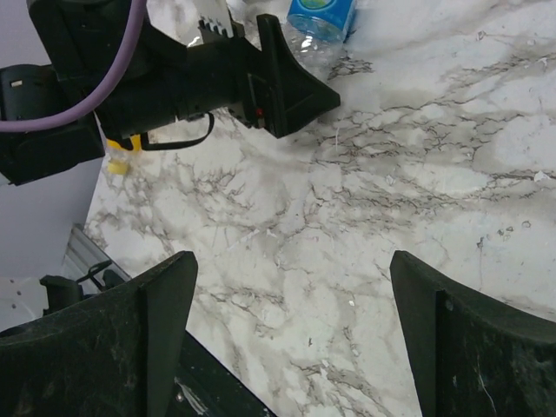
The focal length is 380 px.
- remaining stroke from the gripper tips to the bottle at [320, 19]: 30.3 cm.
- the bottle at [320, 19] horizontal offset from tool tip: Right: 2.2 cm.
